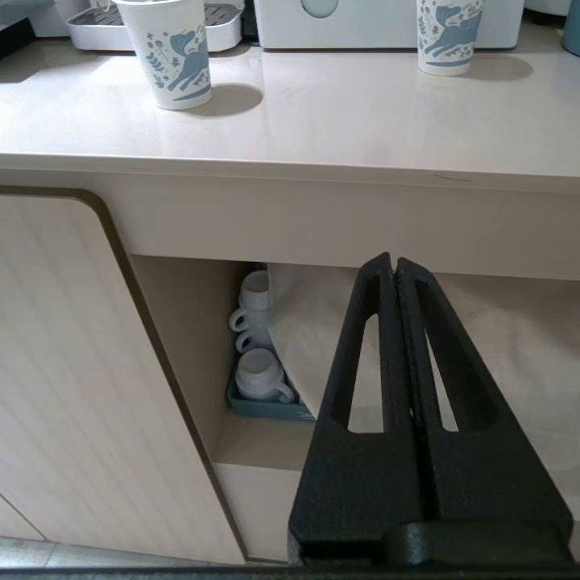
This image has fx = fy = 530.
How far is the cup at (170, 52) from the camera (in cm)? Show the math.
True span ≈ 5.9 cm
Edges: (136, 56), (207, 49)
Apparent span = √((207 - 136)² + (56 - 49)²) = 71 px
Distance from the camera = focal length · true span / apparent span = 530 · 5.9 / 71 = 44.0 cm
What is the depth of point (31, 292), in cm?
53.0
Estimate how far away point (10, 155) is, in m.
0.425
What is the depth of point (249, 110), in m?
0.472
